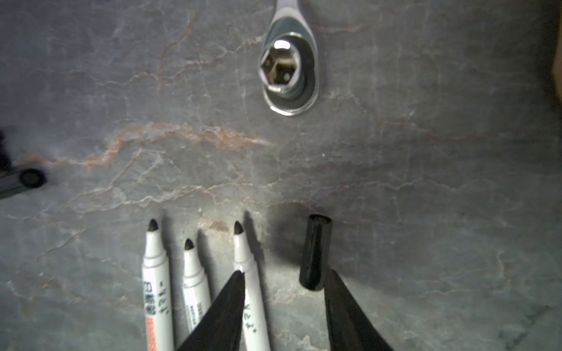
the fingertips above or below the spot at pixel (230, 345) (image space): above
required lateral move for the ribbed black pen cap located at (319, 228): right
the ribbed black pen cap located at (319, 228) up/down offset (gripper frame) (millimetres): 18 up
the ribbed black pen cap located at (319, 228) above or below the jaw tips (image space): above
